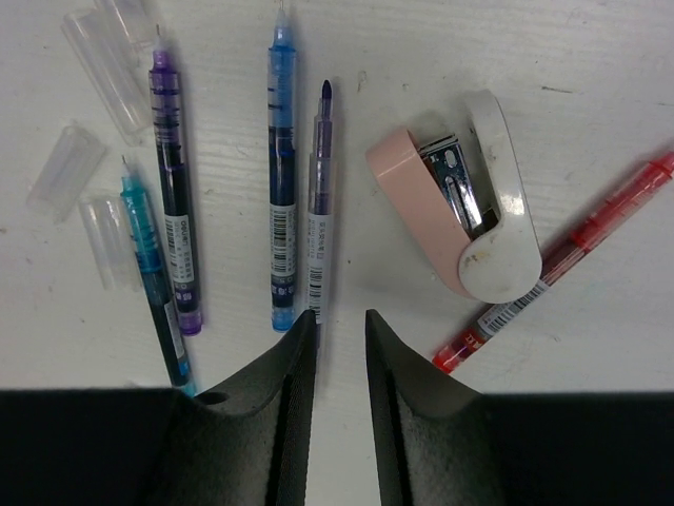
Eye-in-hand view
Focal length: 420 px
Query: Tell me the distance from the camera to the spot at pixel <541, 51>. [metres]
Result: It's roughly 0.128 m from the lens.
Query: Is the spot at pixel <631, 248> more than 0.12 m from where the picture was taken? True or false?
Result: true
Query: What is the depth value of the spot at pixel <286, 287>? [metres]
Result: It's roughly 0.168 m from the lens.
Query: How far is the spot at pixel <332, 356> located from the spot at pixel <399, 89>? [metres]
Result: They're about 0.117 m apart.
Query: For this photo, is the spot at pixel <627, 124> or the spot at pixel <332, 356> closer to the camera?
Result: Should be the spot at pixel <627, 124>.
